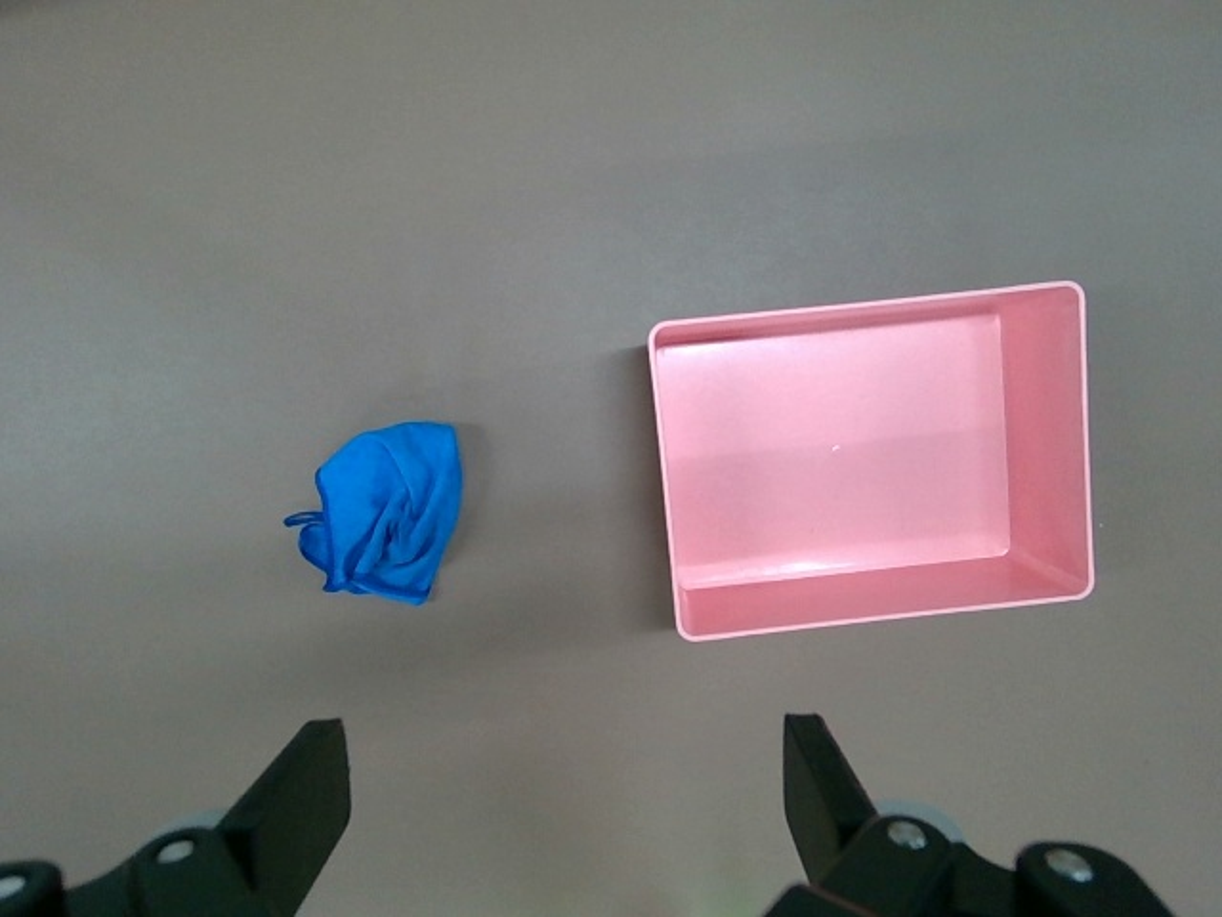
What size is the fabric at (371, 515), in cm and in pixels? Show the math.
Physical size ~ 14.0 cm
Edge pixels: (360, 592), (385, 428)
Apparent size = sqrt((385 - 360)**2 + (592 - 428)**2) = 166 px
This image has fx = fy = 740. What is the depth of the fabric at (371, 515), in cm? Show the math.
Distance = focal length * physical size / apparent size = 740 * 14.0 / 166 = 62.4 cm
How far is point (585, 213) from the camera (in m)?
0.615
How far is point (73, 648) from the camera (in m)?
0.665
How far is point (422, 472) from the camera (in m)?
0.608
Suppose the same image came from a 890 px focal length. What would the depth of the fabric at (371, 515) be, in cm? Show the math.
Distance = focal length * physical size / apparent size = 890 * 14.0 / 166 = 75.1 cm
